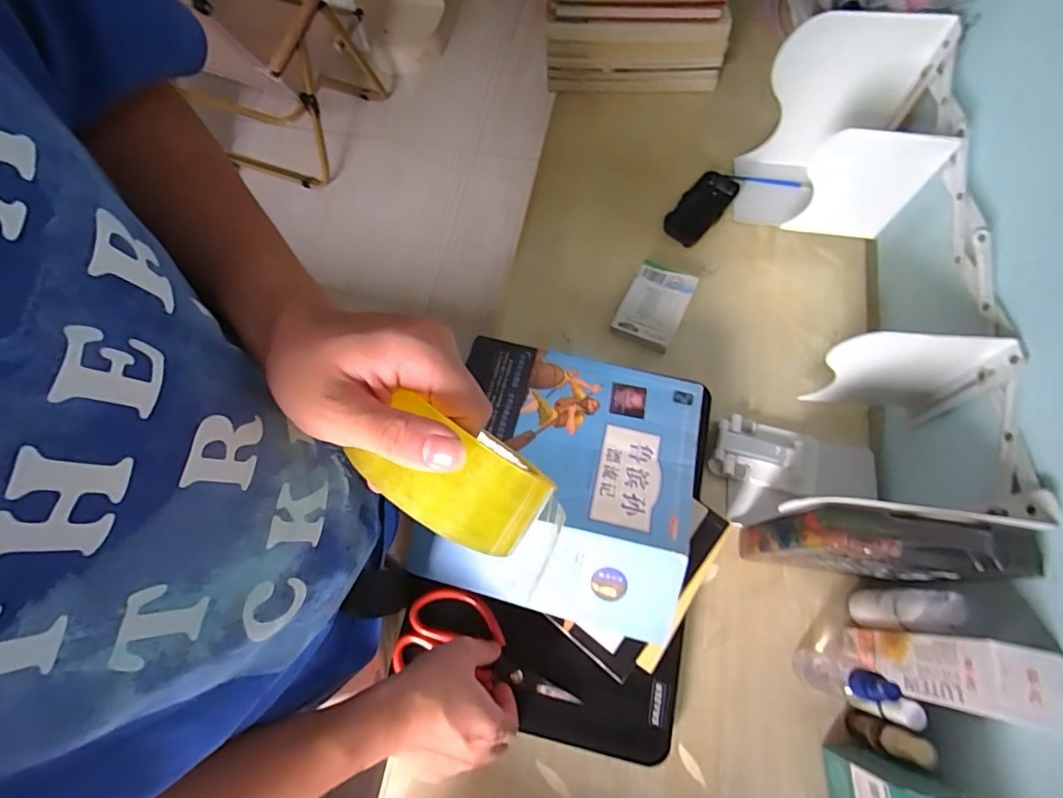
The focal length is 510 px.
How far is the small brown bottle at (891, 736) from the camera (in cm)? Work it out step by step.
Opposite edges: (844, 721), (938, 758)
Real size ≈ 8.1 cm
Size in the image = √((938 - 844)² + (758 - 721)²) = 101 px
Depth = focal length × real size / size in the image = 510 × 8.1 / 101 = 40.9 cm
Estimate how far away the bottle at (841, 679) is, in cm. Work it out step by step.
Opposite edges: (793, 663), (903, 696)
Real size ≈ 9.3 cm
Size in the image = √((903 - 793)² + (696 - 663)²) = 115 px
Depth = focal length × real size / size in the image = 510 × 9.3 / 115 = 41.2 cm
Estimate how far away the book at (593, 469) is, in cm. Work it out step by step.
Opposite edges: (411, 530), (677, 605)
Real size ≈ 24.3 cm
Size in the image = √((677 - 411)² + (605 - 530)²) = 276 px
Depth = focal length × real size / size in the image = 510 × 24.3 / 276 = 44.9 cm
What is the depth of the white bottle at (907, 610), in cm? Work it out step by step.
Opposite edges: (847, 607), (968, 612)
Real size ≈ 10.3 cm
Size in the image = √((968 - 847)² + (612 - 607)²) = 121 px
Depth = focal length × real size / size in the image = 510 × 10.3 / 121 = 43.4 cm
